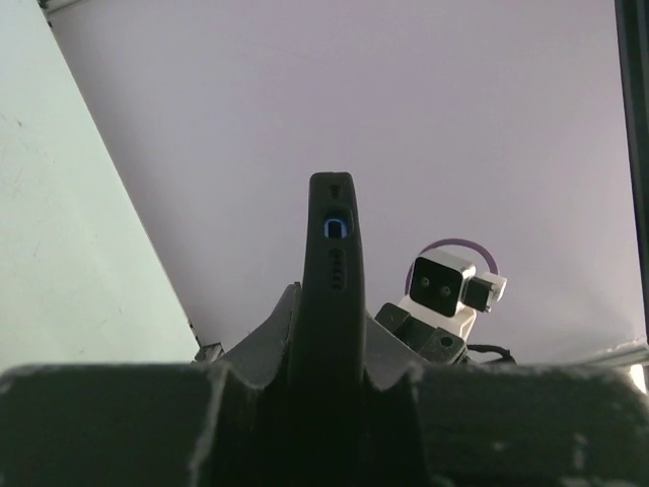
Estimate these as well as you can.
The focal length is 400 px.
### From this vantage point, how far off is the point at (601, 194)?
The depth of the point at (601, 194) is 0.792 meters.

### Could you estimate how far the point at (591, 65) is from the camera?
Seen from the camera, the point at (591, 65) lies at a depth of 0.723 meters.

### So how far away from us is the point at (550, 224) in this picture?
The camera sees the point at (550, 224) at a depth of 0.811 meters.

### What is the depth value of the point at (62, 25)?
The point at (62, 25) appears at a camera distance of 0.708 meters.

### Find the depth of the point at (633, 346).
The range from the camera to the point at (633, 346) is 0.881 meters.

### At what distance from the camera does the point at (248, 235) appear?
The range from the camera to the point at (248, 235) is 0.823 meters.

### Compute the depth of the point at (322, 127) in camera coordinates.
From the lens, the point at (322, 127) is about 0.759 meters away.

